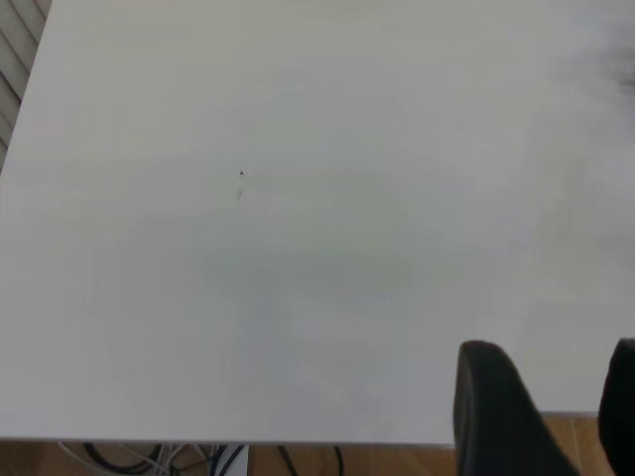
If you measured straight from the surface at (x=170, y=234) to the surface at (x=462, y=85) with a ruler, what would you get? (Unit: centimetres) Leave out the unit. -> 31.5
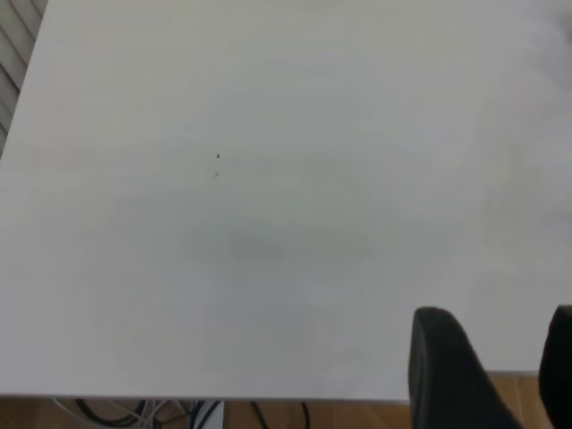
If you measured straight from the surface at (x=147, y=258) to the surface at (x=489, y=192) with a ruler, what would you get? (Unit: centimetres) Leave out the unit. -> 33.0
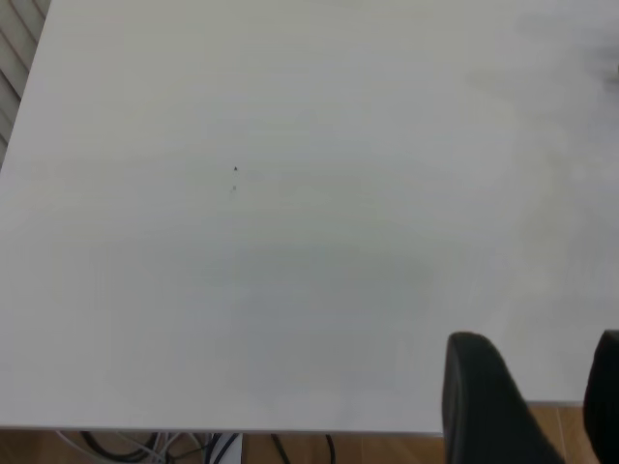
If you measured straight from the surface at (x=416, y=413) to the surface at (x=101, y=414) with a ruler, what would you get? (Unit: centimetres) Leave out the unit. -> 24.1
